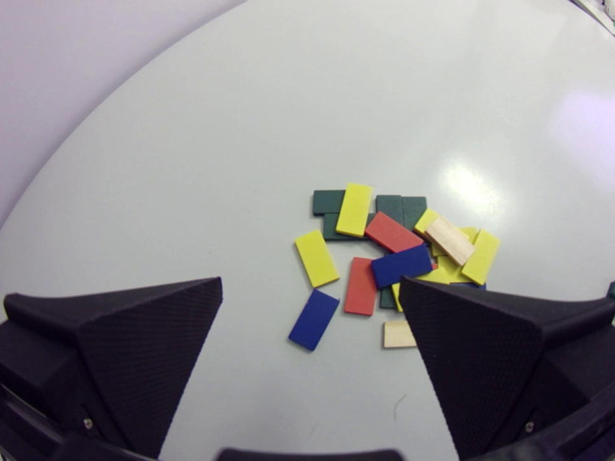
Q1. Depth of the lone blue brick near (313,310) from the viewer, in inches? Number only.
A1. 8.2

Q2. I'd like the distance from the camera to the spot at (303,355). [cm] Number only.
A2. 20.2

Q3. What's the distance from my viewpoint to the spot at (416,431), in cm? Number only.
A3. 16.8

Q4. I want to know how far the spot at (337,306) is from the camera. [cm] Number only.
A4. 20.8

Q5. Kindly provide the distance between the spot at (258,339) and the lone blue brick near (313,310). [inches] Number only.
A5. 1.9

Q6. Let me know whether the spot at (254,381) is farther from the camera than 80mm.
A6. Yes.

